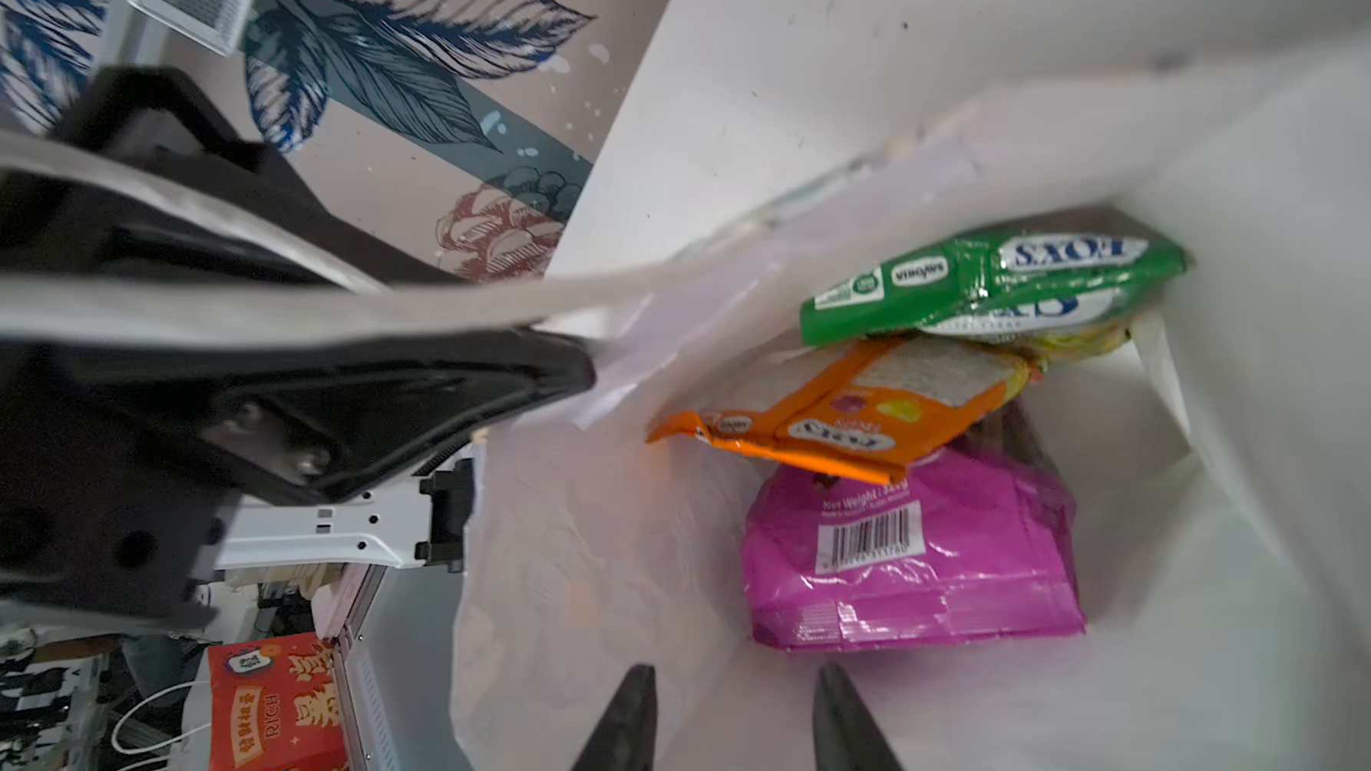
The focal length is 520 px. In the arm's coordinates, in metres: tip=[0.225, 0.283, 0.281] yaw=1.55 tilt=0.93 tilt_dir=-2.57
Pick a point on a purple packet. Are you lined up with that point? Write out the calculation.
Purple packet: at (939, 559)
Spot straight below the gripper: (950, 617)
Gap right in the image ≈ 0.000 m
Gap up in the image ≈ 0.021 m
Image right, in the arm's axes = (cos(yaw), sin(yaw)) = (cos(1.55), sin(1.55)) = (0.021, 1.000)
Image up, in the arm's axes = (-sin(yaw), cos(yaw)) = (-1.000, 0.021)
Move = gap right · image right + gap up · image up = 0.000 · (0.021, 1.000) + 0.021 · (-1.000, 0.021) = (-0.021, 0.000) m
New position = tip + move = (0.225, 0.283) + (-0.021, 0.000) = (0.204, 0.283) m
Distance to move = √((-0.021)² + 0.000²) = 0.021 m
Lined up (within 0.02 m)? 0.021 ≥ 0.02, so no
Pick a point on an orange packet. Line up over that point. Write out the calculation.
Orange packet: at (852, 408)
Spot straight below the gripper: (950, 617)
Gap right in the image ≈ -0.016 m
Gap up in the image ≈ 0.072 m
Image right, in the arm's axes = (cos(yaw), sin(yaw)) = (cos(1.55), sin(1.55)) = (0.021, 1.000)
Image up, in the arm's axes = (-sin(yaw), cos(yaw)) = (-1.000, 0.021)
Move = gap right · image right + gap up · image up = -0.016 · (0.021, 1.000) + 0.072 · (-1.000, 0.021) = (-0.072, -0.014) m
New position = tip + move = (0.225, 0.283) + (-0.072, -0.014) = (0.153, 0.269) m
Distance to move = √((-0.072)² + (-0.014)²) = 0.073 m
Lined up to begin with (within 0.02 m)? 0.073 ≥ 0.02, so no
